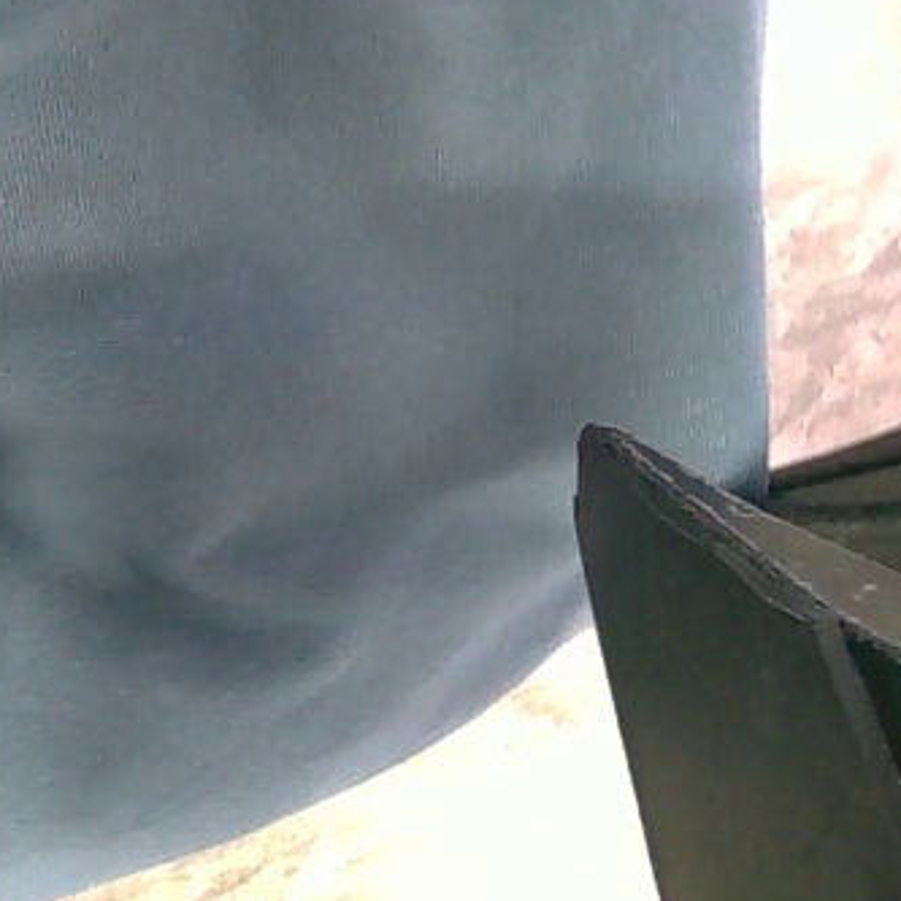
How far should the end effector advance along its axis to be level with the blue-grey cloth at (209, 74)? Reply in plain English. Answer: To be level with the blue-grey cloth at (209, 74), the gripper must still advance 2.9 centimetres.
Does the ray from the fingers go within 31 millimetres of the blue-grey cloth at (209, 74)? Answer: no
